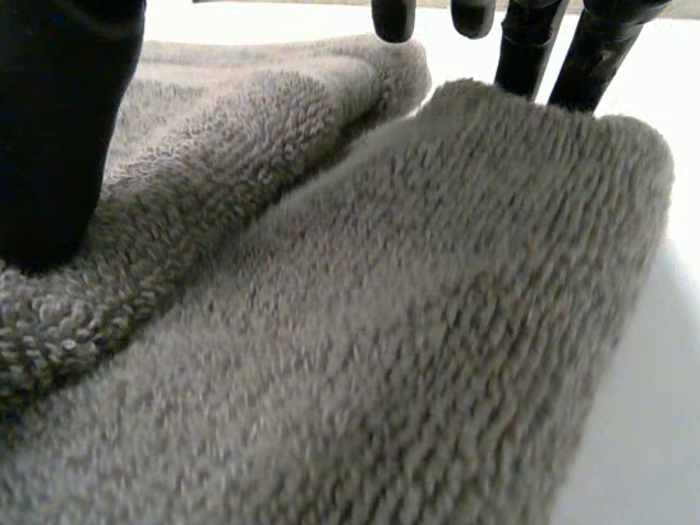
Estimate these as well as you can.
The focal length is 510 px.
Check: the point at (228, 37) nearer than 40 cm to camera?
No
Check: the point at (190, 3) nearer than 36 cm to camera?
No
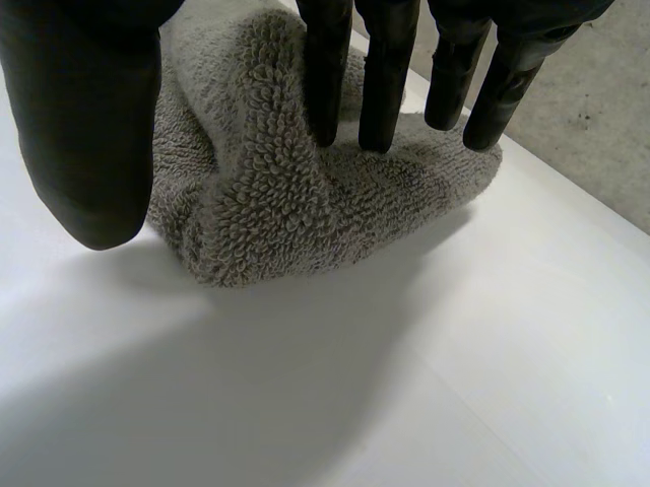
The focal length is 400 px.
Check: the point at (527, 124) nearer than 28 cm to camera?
No
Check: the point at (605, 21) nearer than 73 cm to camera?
Yes
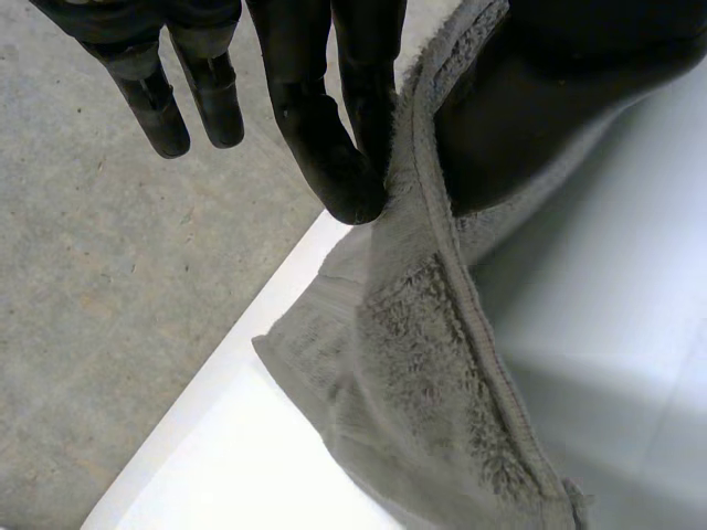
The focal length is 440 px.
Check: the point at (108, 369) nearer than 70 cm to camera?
Yes
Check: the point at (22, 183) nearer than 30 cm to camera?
No
